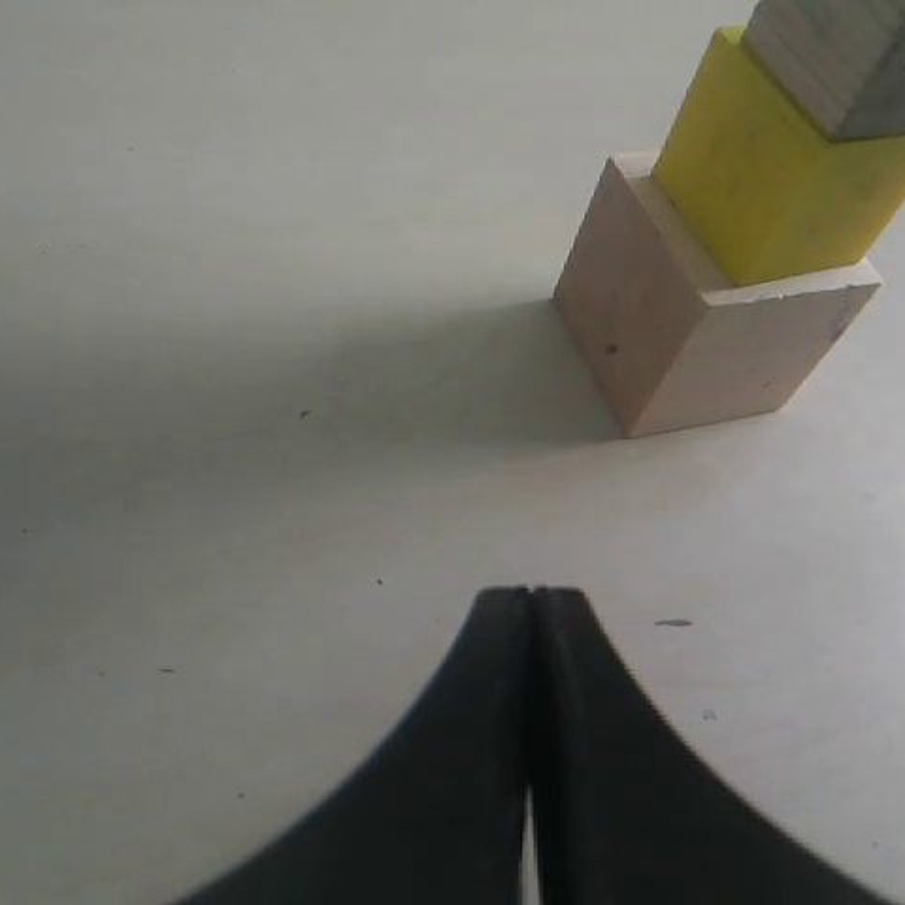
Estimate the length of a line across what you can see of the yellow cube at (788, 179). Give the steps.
Actual size ≈ 8.2 cm
Opposite edges: (674, 126), (887, 225)
Size in pixels = √((887 - 674)² + (225 - 126)²) = 235 px
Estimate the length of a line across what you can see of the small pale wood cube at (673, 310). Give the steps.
Actual size ≈ 10.8 cm
Opposite edges: (568, 258), (806, 376)
Size in pixels = √((806 - 568)² + (376 - 258)²) = 266 px
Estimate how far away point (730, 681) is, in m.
0.317
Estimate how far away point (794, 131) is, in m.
0.281
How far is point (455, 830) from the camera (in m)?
0.067
